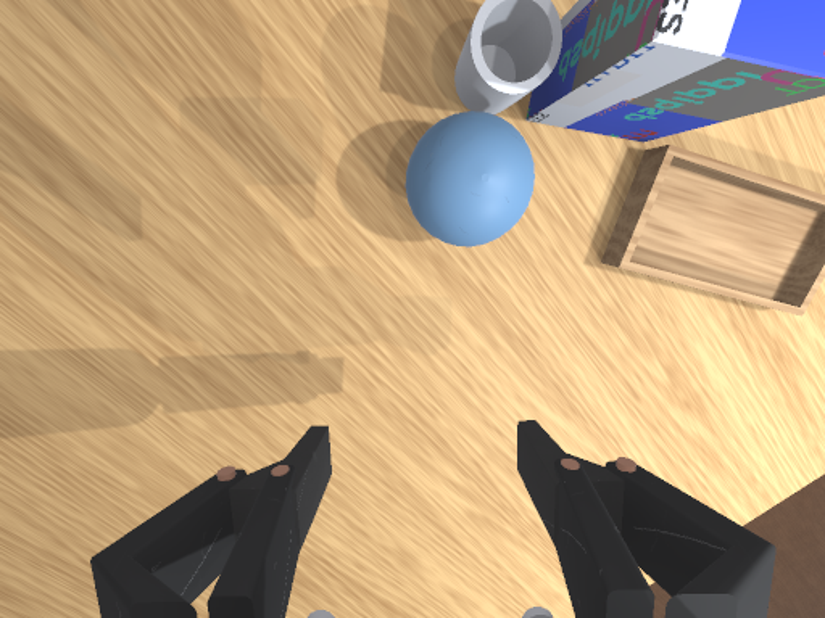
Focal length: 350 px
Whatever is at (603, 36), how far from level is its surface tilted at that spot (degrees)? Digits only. 90
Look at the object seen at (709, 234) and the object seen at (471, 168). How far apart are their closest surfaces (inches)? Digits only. 2.7
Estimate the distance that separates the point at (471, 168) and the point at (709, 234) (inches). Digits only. 6.5
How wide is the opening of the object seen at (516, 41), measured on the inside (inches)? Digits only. 1.1
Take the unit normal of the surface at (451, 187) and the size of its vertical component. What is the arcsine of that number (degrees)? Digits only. 64
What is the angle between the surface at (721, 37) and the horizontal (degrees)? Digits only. 0
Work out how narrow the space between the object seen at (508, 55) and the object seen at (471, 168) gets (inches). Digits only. 0.3
